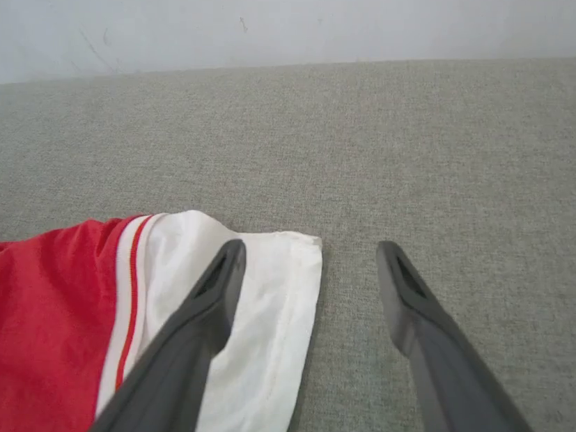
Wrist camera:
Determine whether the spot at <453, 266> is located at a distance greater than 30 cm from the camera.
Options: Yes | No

No

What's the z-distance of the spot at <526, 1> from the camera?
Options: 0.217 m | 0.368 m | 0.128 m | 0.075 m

0.368 m

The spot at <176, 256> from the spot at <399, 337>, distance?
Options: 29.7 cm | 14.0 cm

14.0 cm

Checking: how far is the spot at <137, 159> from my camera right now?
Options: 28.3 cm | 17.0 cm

28.3 cm

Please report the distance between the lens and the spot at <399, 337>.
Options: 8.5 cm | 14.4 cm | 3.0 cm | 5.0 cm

8.5 cm

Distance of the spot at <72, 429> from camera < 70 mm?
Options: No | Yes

No

